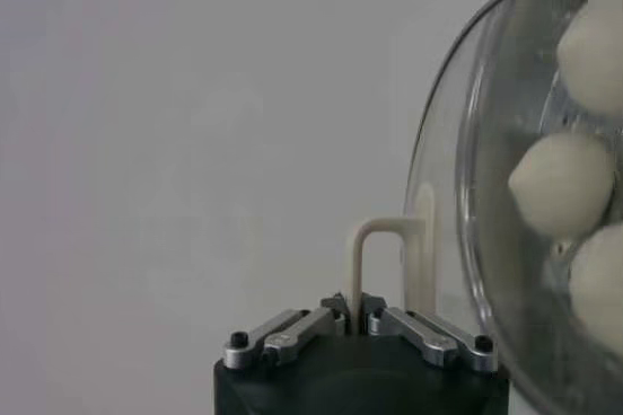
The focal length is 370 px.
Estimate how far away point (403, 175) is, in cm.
52.3
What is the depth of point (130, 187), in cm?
51.5
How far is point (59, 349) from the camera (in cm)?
49.9
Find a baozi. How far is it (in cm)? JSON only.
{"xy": [561, 182], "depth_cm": 24.3}
